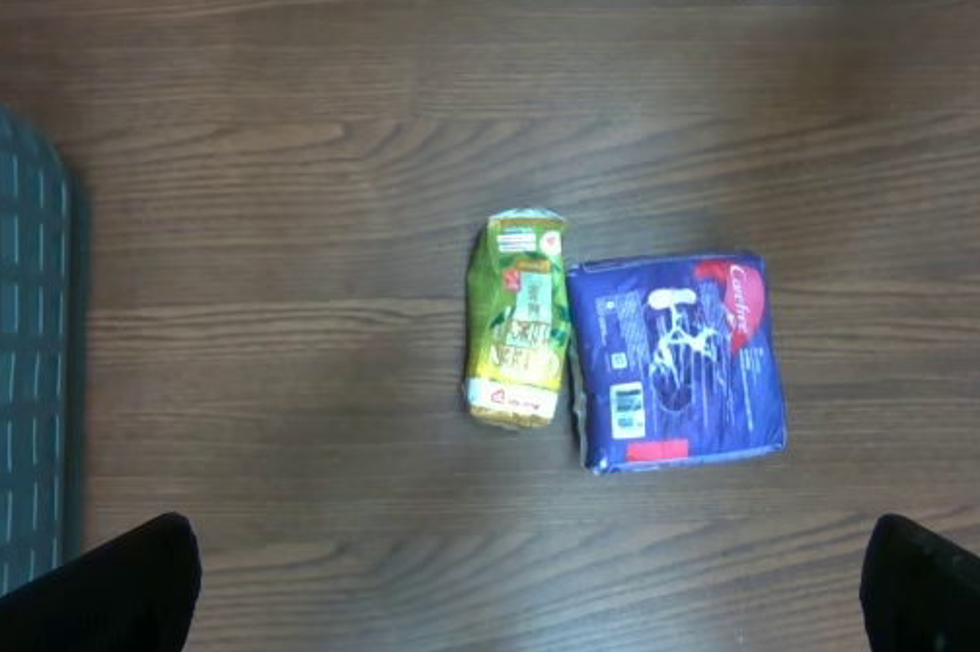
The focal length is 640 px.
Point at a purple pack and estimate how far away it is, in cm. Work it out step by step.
Location: (678, 405)
Endpoints: (665, 256), (685, 464)
Span in the image = √((685 − 665)² + (464 − 256)²) = 209 px
Actual span ≈ 12.6 cm
Depth = focal length × actual span / span in the image = 640 × 12.6 / 209 = 38.6 cm
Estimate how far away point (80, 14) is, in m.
0.433
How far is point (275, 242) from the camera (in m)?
0.431
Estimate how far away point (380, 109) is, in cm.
43.9
